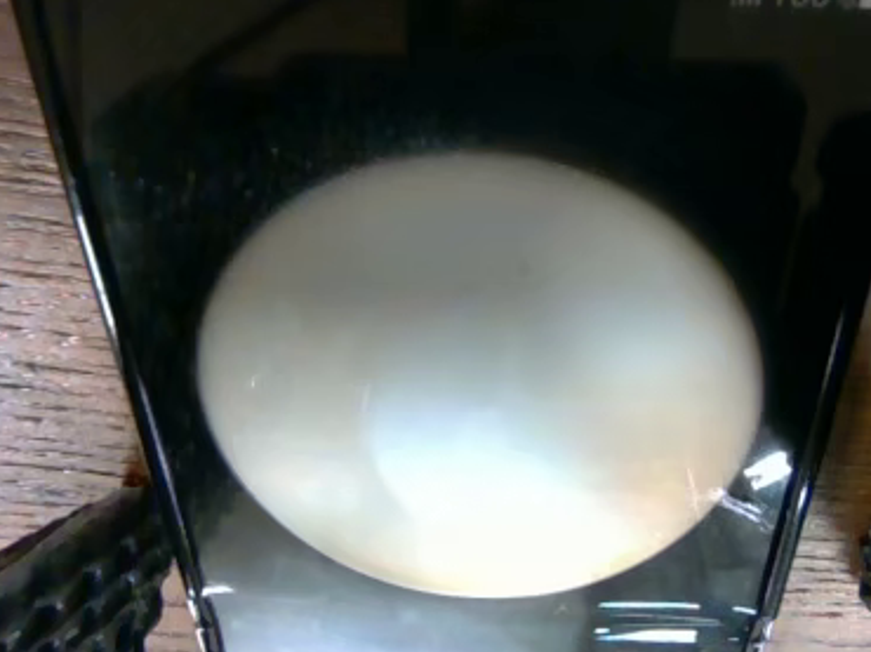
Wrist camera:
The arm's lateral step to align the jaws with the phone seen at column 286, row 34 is 2 centimetres to the left.
